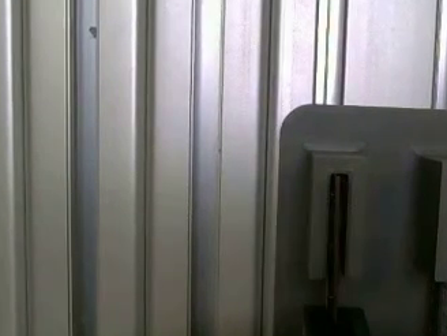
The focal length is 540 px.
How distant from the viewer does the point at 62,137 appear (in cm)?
18.2

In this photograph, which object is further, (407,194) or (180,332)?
(180,332)

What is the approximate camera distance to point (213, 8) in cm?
17.4

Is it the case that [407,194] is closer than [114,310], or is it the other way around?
[407,194]

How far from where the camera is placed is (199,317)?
0.18m

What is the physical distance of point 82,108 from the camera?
181 mm

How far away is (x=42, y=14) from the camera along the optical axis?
179mm

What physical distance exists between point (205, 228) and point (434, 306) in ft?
0.26

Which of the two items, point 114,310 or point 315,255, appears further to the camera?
point 114,310

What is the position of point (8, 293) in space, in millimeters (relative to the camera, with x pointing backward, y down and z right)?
(-188, 42, -71)

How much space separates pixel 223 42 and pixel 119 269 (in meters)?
0.08

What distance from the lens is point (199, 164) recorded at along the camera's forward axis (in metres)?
0.18

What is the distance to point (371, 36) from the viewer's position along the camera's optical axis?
17.0 cm

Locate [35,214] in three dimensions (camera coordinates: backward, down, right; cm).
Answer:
(-18.5, 1.5, -6.1)

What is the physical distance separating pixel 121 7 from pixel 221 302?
0.10 meters

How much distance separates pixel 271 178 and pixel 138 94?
2.00 inches

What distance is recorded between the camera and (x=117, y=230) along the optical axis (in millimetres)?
183

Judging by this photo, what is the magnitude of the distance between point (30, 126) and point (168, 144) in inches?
1.75

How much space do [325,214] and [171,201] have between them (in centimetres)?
5.2

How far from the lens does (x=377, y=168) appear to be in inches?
6.42

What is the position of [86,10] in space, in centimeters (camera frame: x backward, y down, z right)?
(-17.8, -5.0, -4.3)
